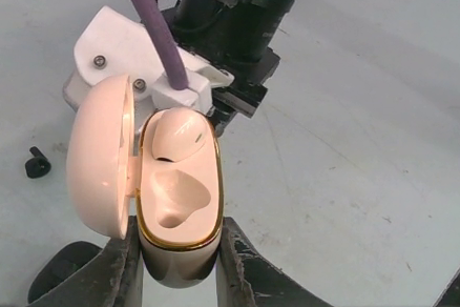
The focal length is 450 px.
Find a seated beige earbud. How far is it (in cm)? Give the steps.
Pixel: (178, 139)
Endpoints: (176, 161), (183, 108)
Size in pixels = √((183 − 176)² + (161 − 108)²) = 53 px
Physical size ≈ 1.6 cm
Depth = focal length × physical size ÷ size in pixels = 450 × 1.6 ÷ 53 = 13.6 cm
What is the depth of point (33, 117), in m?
0.370
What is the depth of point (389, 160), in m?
0.378
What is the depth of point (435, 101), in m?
0.439
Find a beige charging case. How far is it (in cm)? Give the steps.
Pixel: (174, 182)
Endpoints: (71, 141), (222, 219)
Size in pixels = √((222 − 71)² + (219 − 141)²) = 170 px
Physical size ≈ 4.2 cm
Depth = focal length × physical size ÷ size in pixels = 450 × 4.2 ÷ 170 = 11.1 cm
